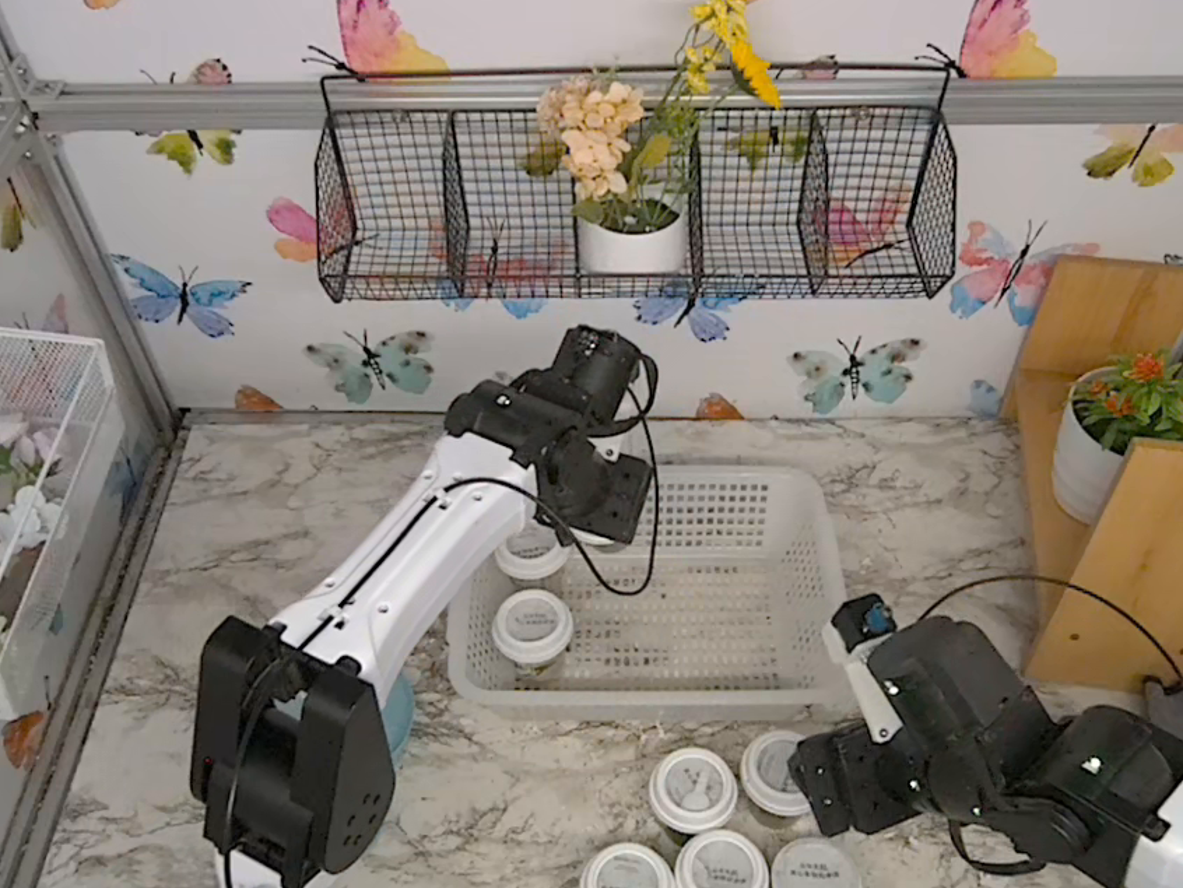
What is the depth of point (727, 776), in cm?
87.7
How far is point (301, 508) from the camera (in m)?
1.154
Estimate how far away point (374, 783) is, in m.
0.560
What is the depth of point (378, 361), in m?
1.219
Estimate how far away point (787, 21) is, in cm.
92.3
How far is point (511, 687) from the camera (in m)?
0.998
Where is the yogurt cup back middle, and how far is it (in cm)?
(690, 789), 87.1 cm
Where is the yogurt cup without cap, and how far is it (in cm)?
(815, 883), 83.8 cm
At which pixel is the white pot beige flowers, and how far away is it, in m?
(624, 150), 0.838 m
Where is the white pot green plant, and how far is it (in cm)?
(1106, 407), 94.3 cm
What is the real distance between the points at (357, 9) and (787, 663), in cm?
70.7
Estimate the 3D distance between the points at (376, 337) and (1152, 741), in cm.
90.7
